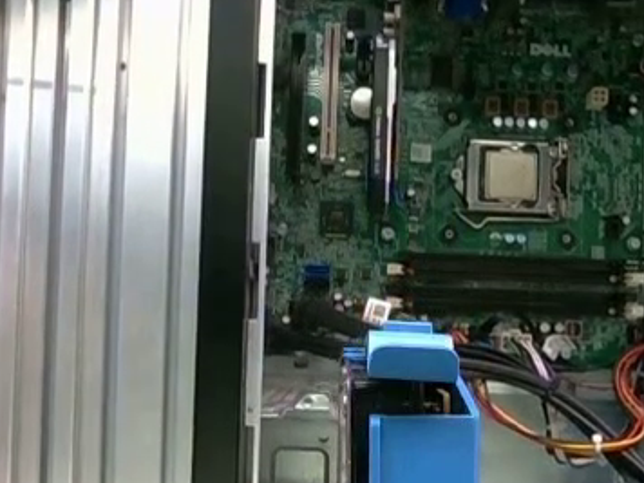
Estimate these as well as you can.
Question: How far into the scene is the spot at pixel (x=485, y=2), counting from the camera?
Answer: ~46.2 cm

Question: What's the depth to the spot at pixel (x=114, y=362)?
Answer: ~46.6 cm

Question: is the spot at pixel (x=398, y=310) behind the spot at pixel (x=406, y=418) depth-wise
Answer: yes

